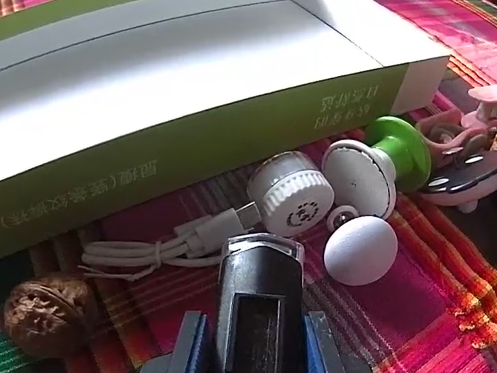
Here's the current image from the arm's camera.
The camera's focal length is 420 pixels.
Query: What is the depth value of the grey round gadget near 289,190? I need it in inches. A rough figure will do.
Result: The grey round gadget near 289,190 has a depth from the camera of 5 inches.
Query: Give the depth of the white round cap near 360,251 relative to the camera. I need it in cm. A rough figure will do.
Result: The white round cap near 360,251 has a depth from the camera of 13 centimeters.
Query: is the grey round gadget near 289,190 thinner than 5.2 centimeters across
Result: Yes.
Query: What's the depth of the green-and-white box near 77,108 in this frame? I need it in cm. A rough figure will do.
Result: In this image, the depth of the green-and-white box near 77,108 is roughly 19 centimeters.
